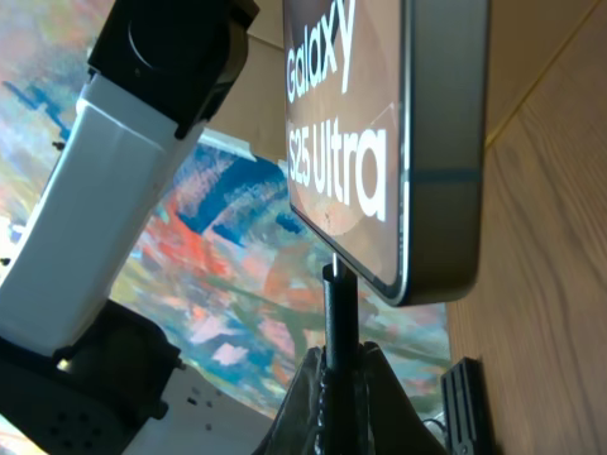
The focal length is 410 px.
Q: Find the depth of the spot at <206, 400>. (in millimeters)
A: ~338 millimeters
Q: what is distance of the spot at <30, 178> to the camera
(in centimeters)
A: ~94.9 centimeters
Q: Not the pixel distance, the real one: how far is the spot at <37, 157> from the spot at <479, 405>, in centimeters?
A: ~95.7 centimeters
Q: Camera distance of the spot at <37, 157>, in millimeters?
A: ~905 millimeters
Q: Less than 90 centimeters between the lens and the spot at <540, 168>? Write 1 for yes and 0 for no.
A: 1
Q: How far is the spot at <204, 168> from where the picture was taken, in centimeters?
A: ~86.6 centimeters
